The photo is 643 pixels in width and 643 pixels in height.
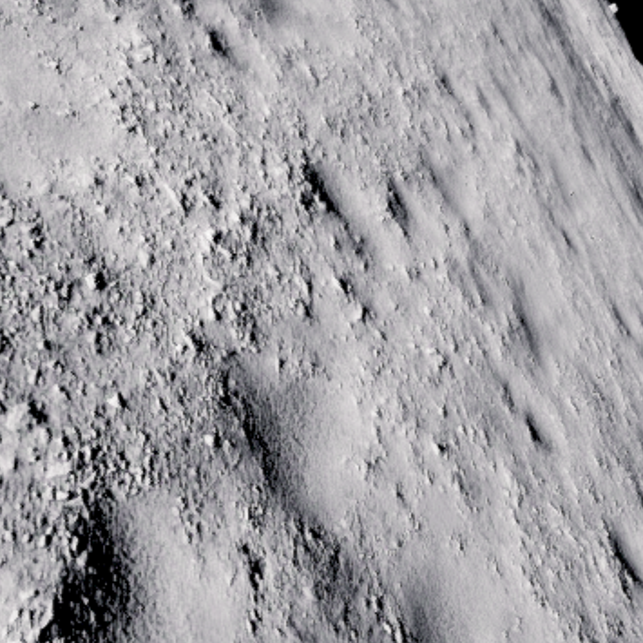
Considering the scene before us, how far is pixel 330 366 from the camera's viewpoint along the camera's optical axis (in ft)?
12.0

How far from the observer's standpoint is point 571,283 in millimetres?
7748

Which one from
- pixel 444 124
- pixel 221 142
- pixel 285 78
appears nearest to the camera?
pixel 221 142

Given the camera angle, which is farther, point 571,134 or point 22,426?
point 571,134

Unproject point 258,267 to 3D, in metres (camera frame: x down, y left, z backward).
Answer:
(-0.34, 0.41, -3.61)

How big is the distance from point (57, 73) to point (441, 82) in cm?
567

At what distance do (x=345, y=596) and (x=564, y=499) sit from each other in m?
2.83

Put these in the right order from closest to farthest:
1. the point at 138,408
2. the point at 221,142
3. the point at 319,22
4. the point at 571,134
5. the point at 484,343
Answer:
the point at 138,408
the point at 221,142
the point at 484,343
the point at 319,22
the point at 571,134

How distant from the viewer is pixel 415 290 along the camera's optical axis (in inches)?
191

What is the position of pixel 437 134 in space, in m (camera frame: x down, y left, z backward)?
(-2.13, -1.29, -6.83)

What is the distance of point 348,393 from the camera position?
12.0 feet

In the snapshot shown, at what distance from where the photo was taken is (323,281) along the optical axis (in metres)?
4.01

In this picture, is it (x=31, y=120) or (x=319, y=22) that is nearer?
(x=31, y=120)

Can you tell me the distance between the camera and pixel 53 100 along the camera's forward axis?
10.1 feet

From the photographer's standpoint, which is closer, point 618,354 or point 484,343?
point 484,343

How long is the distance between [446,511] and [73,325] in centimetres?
260

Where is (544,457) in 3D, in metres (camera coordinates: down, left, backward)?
(1.16, -1.87, -5.11)

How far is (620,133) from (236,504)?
54.2 feet

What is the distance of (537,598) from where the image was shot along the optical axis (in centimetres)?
407

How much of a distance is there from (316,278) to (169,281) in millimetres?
1203

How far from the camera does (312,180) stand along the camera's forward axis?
4510 mm

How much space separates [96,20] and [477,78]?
6592mm

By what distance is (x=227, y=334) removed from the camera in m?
3.18
